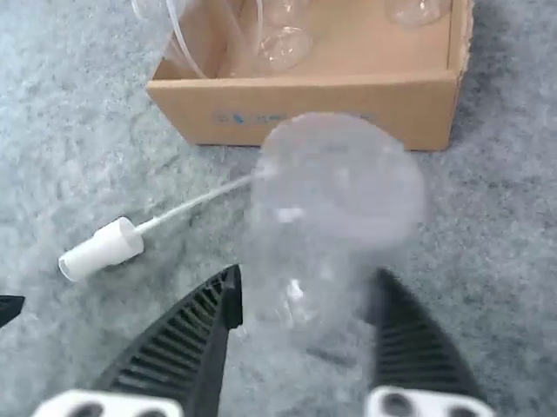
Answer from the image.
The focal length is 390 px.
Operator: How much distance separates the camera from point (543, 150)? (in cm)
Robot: 18.8
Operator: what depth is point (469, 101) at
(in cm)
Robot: 21.0
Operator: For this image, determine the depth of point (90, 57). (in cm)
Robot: 34.6
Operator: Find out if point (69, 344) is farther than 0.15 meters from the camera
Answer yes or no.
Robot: Yes
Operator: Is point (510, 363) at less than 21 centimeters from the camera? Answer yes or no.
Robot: Yes
